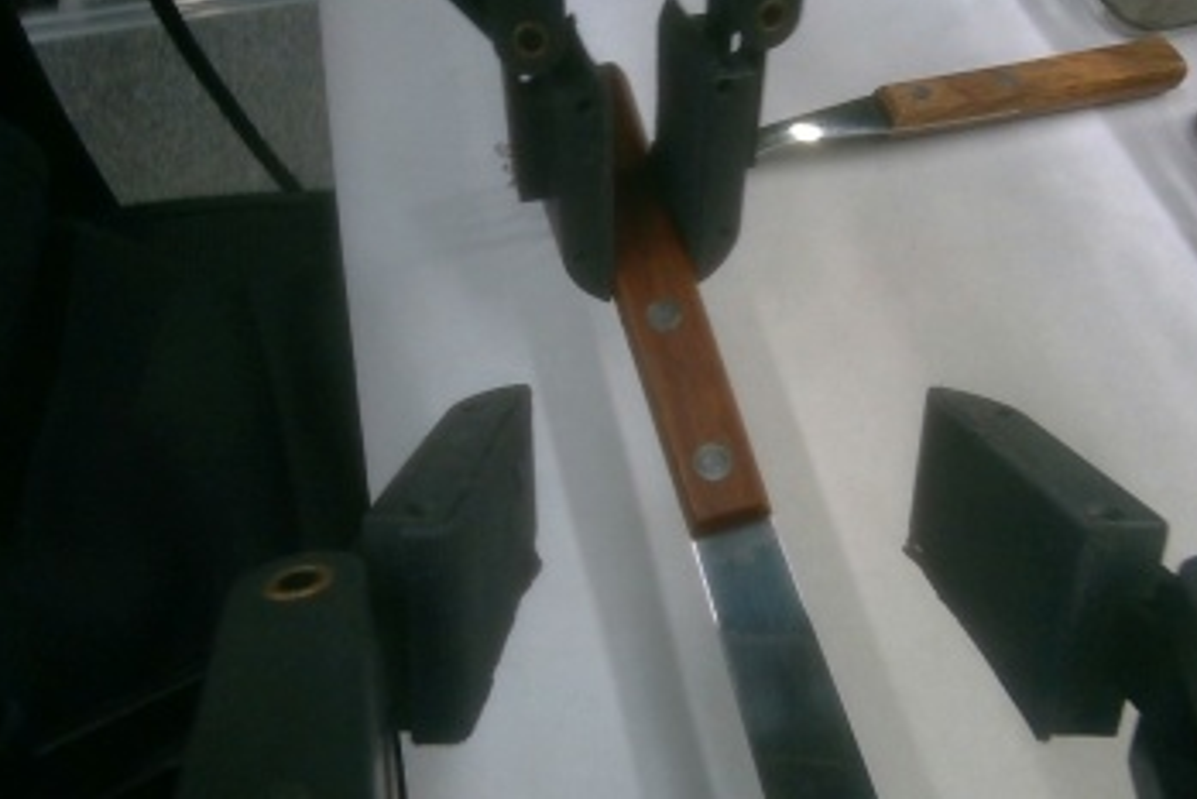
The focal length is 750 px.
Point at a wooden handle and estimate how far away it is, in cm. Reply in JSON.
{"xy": [1126, 70], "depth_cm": 21.3}
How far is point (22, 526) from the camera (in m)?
0.173
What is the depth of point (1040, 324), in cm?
18.8
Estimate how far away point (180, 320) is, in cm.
21.9
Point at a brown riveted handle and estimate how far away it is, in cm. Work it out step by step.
Position in the image: (656, 289)
Edge pixels: (622, 314), (697, 289)
Span in the image = sqrt((697 - 622)^2 + (314 - 289)^2) = 79 px
True span: about 1.4 cm
Distance = focal length * true span / span in the image = 750 * 1.4 / 79 = 13.3 cm
